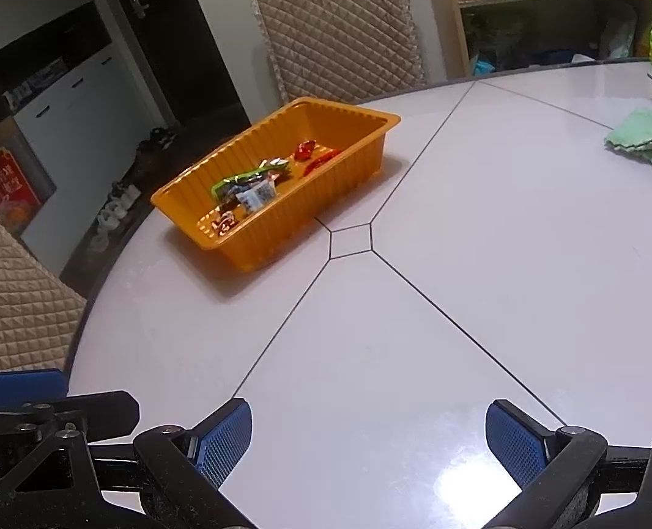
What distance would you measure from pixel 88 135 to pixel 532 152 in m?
2.668

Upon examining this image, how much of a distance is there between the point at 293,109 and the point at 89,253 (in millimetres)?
2027

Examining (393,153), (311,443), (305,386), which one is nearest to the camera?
(311,443)

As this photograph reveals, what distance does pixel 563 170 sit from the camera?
0.469 m

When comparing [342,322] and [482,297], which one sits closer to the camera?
[482,297]

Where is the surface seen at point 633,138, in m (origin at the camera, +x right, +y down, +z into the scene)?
(0.362, -0.160, 0.444)

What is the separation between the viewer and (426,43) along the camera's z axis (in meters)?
1.414

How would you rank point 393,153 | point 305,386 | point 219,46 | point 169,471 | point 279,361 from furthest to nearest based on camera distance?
point 219,46 → point 393,153 → point 279,361 → point 305,386 → point 169,471

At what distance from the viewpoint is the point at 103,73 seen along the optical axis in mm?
2608

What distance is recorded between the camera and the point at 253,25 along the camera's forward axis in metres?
1.406

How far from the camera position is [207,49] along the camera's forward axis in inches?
113.01

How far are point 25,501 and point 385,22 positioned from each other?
1345 mm

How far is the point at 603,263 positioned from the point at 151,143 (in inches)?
122.70

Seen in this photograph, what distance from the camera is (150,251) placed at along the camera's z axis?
0.619 m

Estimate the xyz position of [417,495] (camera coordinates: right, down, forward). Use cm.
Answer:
(6.0, 15.5, 27.6)

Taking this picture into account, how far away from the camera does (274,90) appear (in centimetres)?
157.8

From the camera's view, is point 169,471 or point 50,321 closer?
point 169,471

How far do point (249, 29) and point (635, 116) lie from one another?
130.6cm

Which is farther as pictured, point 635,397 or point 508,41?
point 508,41

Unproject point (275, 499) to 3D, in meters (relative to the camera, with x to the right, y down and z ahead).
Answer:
(-0.040, 0.172, 0.305)

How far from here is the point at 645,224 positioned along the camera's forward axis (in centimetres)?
37.3

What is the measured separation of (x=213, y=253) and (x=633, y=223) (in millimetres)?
477

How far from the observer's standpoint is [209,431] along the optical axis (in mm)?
100
